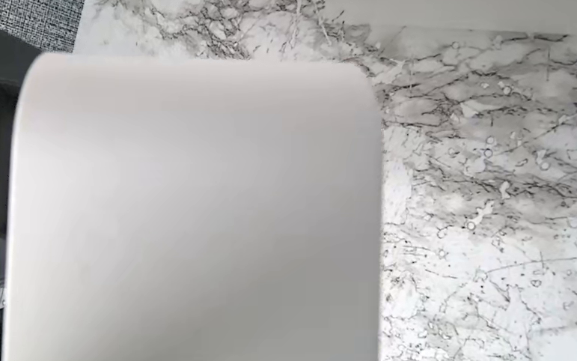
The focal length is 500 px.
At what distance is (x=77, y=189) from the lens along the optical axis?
0.231 feet

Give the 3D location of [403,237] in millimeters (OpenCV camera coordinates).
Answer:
(81, 38, 399)

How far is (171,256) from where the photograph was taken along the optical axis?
0.075 meters

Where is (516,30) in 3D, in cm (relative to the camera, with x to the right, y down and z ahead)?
(14.3, -9.2, 36.0)

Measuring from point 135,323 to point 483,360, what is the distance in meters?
0.334

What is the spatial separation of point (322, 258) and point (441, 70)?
13.46 inches

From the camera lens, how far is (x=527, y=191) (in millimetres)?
357

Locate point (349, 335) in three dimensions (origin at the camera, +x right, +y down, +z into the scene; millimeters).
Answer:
(9, 22, 82)

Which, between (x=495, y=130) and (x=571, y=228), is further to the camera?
(x=495, y=130)

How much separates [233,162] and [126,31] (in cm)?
63.0

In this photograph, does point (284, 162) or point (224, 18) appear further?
point (224, 18)

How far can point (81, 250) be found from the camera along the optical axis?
71mm

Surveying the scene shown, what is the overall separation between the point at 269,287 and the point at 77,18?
0.821 m

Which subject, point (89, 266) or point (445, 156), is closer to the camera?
point (89, 266)

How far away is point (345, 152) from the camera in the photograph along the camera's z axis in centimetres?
8.1

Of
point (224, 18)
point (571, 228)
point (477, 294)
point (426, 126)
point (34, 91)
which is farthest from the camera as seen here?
point (224, 18)

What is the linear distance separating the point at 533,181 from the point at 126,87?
13.01 inches

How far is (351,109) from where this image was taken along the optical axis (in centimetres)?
8.2

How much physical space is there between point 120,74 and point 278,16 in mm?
433

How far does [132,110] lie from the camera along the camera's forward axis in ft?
0.241

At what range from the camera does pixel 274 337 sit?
7.9cm

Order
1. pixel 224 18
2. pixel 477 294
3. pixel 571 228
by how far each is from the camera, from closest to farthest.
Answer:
pixel 571 228, pixel 477 294, pixel 224 18

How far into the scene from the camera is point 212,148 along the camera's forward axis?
7.6cm
